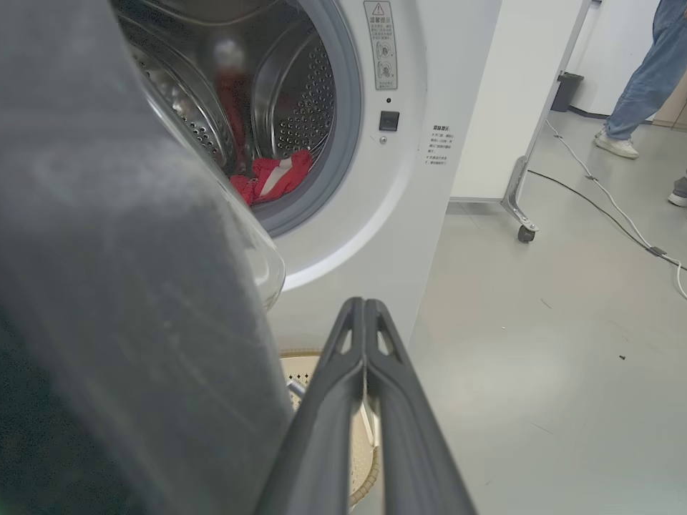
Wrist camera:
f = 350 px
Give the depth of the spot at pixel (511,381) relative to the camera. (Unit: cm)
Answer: Approximately 64.9 cm
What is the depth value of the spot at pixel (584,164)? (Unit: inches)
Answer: Approximately 66.5 in
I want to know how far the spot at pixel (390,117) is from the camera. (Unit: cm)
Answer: Approximately 36.8 cm
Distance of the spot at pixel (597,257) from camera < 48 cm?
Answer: No
